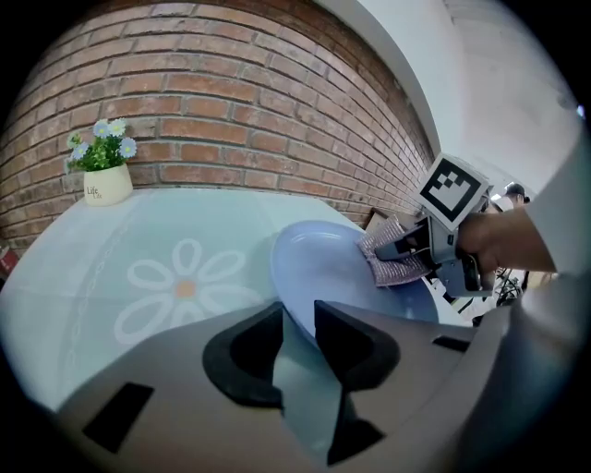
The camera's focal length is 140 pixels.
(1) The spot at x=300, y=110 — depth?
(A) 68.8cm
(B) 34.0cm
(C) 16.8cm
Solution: (B) 34.0cm
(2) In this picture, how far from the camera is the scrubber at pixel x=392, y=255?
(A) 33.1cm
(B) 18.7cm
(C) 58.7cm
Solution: (B) 18.7cm
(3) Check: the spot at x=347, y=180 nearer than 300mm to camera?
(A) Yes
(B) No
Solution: (B) No
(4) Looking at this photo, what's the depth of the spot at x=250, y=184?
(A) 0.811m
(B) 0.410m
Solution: (B) 0.410m
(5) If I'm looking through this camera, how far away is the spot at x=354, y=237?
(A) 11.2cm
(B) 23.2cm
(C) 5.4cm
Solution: (B) 23.2cm
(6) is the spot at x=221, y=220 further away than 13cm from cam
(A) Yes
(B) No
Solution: (A) Yes
